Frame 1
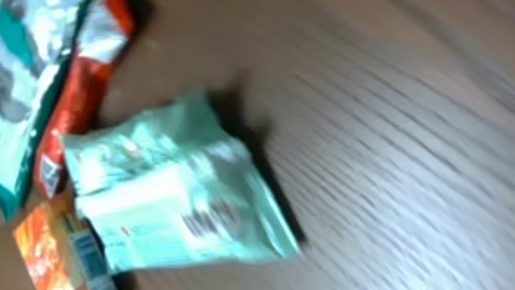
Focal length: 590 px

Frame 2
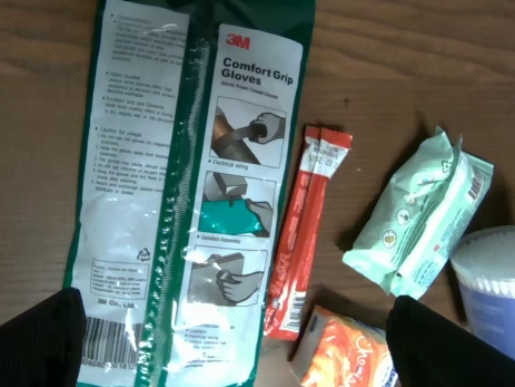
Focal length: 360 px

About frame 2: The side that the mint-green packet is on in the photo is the right.
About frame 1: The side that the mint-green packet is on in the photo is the left.
